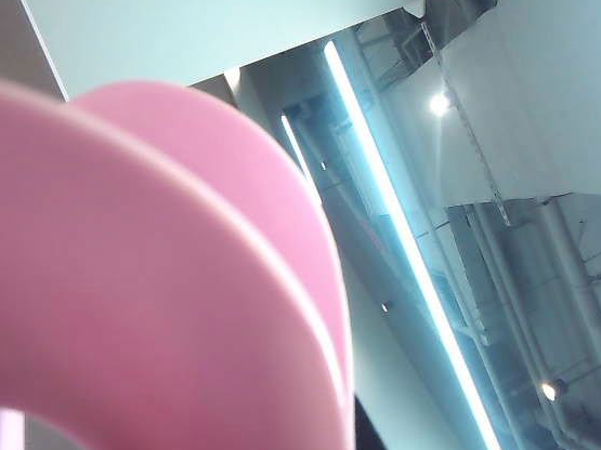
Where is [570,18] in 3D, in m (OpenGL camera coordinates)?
(1.107, 0.847, -1.976)

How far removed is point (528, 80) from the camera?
234.1 cm

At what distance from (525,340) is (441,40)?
2.400m

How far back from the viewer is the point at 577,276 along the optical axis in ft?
10.846

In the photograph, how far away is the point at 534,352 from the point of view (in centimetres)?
387.1

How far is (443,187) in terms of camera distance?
360.9 centimetres

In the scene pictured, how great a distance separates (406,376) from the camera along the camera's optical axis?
4.923 m

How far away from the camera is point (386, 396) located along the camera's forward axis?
15.663 feet

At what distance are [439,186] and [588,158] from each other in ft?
4.965

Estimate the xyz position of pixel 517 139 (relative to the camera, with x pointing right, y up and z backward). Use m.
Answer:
(1.163, 0.462, -2.606)

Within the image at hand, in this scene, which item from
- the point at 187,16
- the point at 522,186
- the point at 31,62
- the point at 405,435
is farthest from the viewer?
the point at 405,435

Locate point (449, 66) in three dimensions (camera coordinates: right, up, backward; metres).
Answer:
(0.908, 0.964, -2.949)

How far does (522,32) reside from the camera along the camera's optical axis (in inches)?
89.24

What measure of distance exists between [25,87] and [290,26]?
2006 mm

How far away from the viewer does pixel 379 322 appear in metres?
5.112

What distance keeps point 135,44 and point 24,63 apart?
180.4 centimetres

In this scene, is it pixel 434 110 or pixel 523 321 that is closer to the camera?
pixel 434 110

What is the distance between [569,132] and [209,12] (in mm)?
1721

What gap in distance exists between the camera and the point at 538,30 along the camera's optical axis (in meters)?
2.164

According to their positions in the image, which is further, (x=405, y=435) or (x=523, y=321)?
(x=405, y=435)

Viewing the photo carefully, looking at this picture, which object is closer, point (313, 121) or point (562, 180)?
point (562, 180)

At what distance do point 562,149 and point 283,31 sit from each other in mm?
1448

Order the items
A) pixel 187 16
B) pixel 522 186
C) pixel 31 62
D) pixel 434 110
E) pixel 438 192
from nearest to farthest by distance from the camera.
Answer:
pixel 31 62 < pixel 187 16 < pixel 522 186 < pixel 434 110 < pixel 438 192
